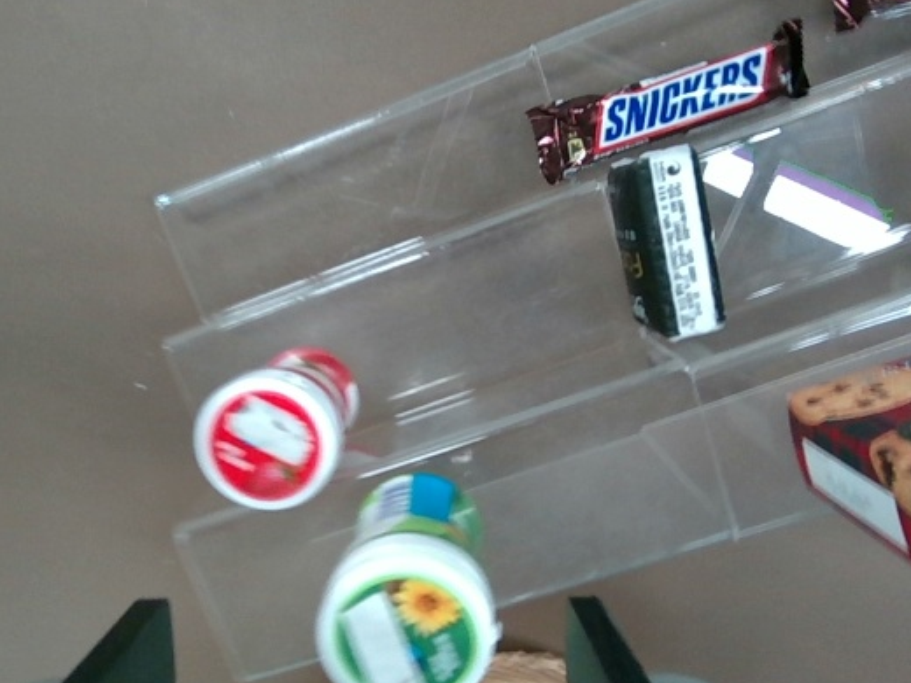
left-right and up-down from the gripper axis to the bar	right: 14.0 centimeters and up: 16.7 centimeters
